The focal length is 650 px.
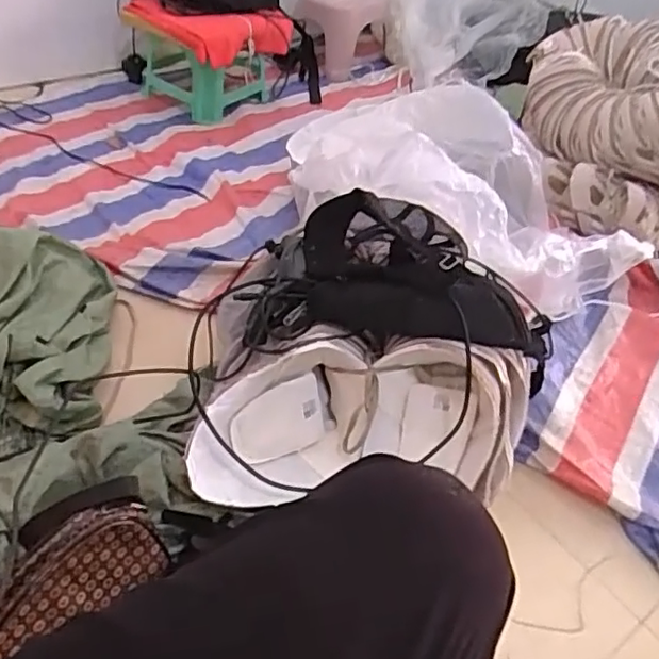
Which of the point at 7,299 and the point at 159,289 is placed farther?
the point at 159,289

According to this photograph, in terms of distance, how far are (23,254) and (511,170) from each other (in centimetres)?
85.2

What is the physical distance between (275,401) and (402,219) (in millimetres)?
304

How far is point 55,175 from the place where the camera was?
143.9 cm

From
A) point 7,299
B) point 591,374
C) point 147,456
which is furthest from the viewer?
point 591,374

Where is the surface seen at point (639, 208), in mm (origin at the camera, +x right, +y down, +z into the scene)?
(593, -236, 1283)

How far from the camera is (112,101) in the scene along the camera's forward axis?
1806 millimetres

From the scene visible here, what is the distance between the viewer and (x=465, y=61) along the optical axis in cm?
202.1

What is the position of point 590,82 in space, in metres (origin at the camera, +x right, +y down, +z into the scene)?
(0.531, -0.508, 1.348)

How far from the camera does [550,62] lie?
4.605 feet

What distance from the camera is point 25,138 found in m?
1.57

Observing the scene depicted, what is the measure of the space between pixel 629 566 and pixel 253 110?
1.46 m

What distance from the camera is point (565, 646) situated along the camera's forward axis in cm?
81.1

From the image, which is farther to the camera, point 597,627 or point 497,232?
point 497,232

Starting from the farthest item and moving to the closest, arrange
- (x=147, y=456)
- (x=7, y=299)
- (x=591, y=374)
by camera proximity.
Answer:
(x=591, y=374) → (x=7, y=299) → (x=147, y=456)

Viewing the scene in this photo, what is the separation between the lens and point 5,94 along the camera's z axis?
178.1cm

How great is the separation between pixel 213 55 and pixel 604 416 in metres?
1.27

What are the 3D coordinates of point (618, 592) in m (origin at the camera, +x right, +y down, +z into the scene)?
(0.368, 0.335, 0.879)

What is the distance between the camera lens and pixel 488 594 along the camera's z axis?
14.69 inches

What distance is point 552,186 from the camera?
1382 millimetres

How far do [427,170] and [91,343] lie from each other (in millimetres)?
584

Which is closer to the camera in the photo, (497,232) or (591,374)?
(497,232)

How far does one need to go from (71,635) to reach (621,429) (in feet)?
3.09
